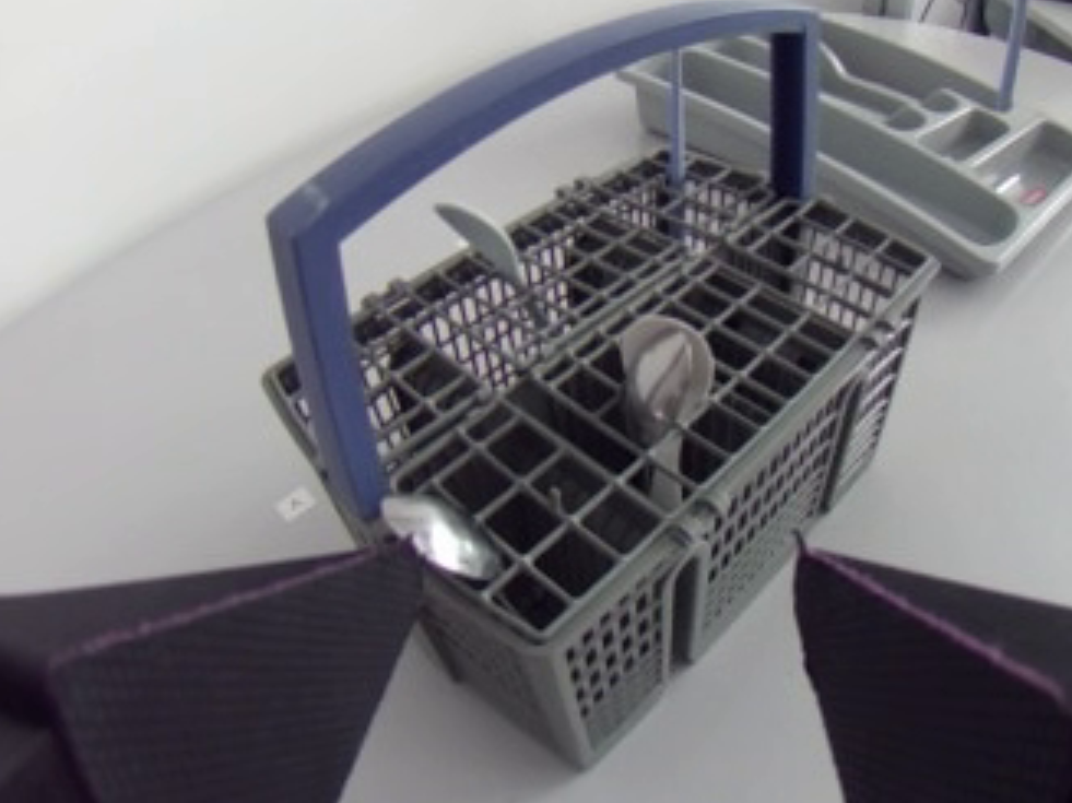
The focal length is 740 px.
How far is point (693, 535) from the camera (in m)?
0.187
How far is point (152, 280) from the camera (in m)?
0.490
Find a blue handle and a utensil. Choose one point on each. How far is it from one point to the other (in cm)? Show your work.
Blue handle: pixel (450, 126), depth ≈ 15.7 cm
Utensil: pixel (457, 545), depth ≈ 16.5 cm
Gap in the image plane ≈ 9.6 cm
Depth gap = 16.5 - 15.7 = 0.8 cm
Total distance = √(gap in the image plane² + depth gap²) = √(9.6² + 0.8²) = 9.6 cm
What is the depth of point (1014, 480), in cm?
34.5
